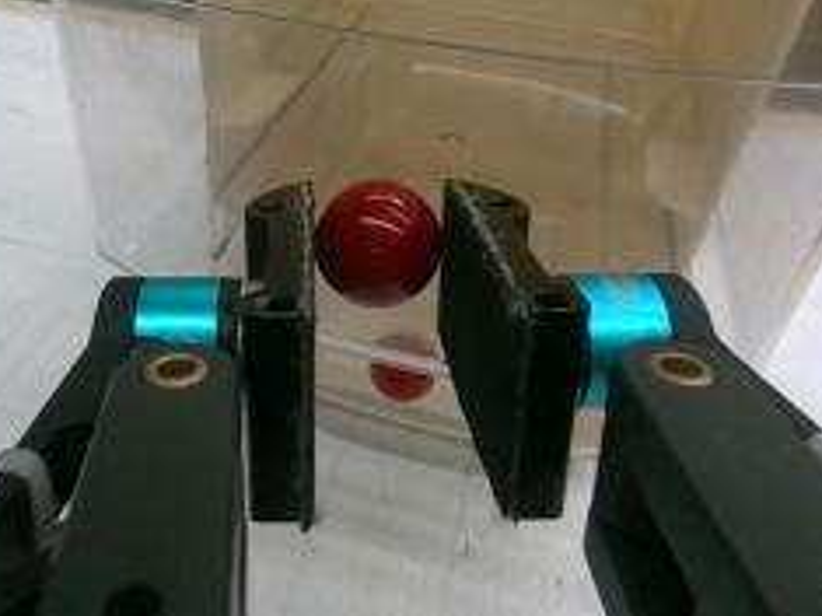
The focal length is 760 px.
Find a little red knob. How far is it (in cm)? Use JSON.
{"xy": [376, 239], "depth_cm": 10.7}
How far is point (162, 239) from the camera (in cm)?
16.5
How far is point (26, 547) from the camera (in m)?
0.061
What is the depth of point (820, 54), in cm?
12.8
